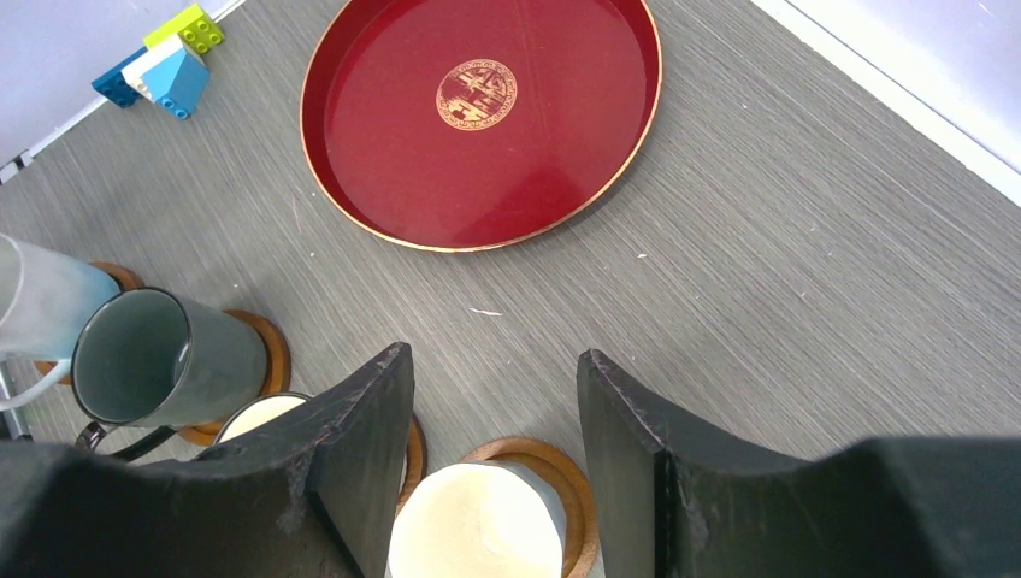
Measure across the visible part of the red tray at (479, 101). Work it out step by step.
Real size ≈ 29.1 cm
Edges: (301, 125), (649, 125)
Apparent size = 649 - 301 = 348 px
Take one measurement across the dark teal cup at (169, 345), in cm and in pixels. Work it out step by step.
Real size ≈ 8.6 cm
Edges: (167, 426), (171, 294)
Apparent size = sqrt((171 - 167)^2 + (426 - 294)^2) = 132 px
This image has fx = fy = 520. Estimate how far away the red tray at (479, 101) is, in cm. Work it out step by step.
Distance from the camera = focal length * real size / apparent size = 520 * 29.1 / 348 = 43.5 cm
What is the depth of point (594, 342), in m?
0.375
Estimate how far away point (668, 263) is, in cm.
38.1
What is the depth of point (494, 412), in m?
0.375
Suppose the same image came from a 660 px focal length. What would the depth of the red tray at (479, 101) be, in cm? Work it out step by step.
Distance from the camera = focal length * real size / apparent size = 660 * 29.1 / 348 = 55.2 cm
